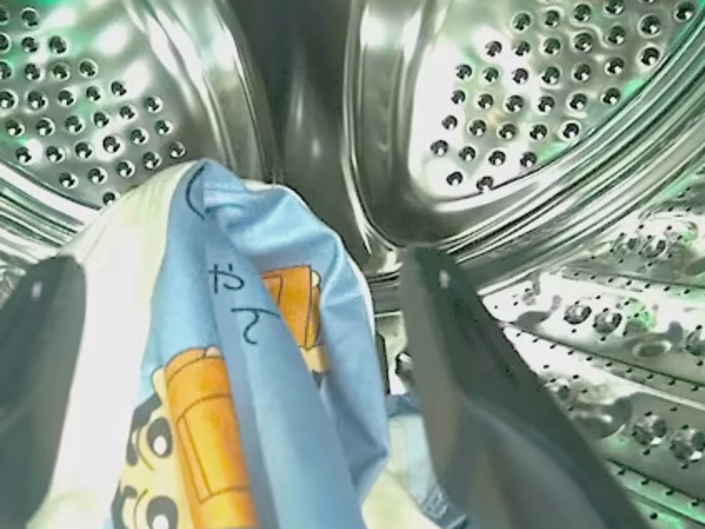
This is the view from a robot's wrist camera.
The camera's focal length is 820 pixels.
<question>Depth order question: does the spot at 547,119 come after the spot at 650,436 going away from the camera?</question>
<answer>yes</answer>
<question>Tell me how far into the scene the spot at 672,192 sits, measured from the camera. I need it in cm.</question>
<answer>39.4</answer>
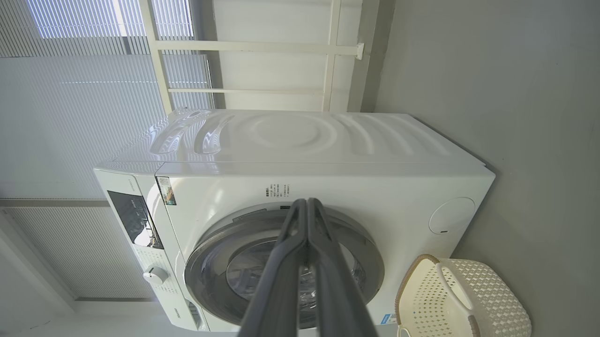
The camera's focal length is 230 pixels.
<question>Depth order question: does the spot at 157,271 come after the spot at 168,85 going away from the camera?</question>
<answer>no</answer>
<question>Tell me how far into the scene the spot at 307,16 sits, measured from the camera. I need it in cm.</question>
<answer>96.1</answer>
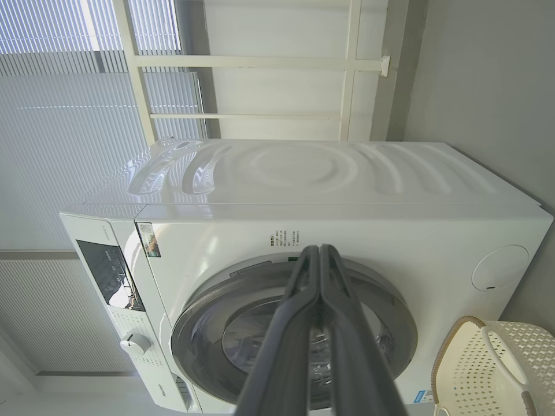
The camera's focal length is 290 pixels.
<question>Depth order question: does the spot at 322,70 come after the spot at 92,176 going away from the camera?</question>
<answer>no</answer>
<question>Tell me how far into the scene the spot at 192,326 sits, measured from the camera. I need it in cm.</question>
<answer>48.3</answer>
